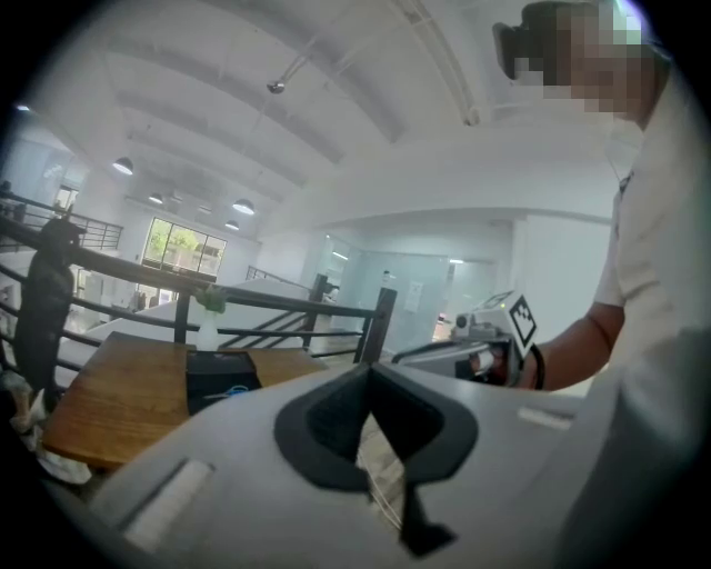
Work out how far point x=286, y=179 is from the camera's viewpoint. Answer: 3.92 m
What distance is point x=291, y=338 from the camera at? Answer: 2.71 m
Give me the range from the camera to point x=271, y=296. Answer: 0.93 m
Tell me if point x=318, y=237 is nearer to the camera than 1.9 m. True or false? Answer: false
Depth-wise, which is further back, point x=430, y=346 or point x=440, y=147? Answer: point x=440, y=147
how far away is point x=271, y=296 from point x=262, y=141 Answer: 4.20 m
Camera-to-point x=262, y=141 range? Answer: 2.79 m
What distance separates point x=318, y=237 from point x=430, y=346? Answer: 4.19 m
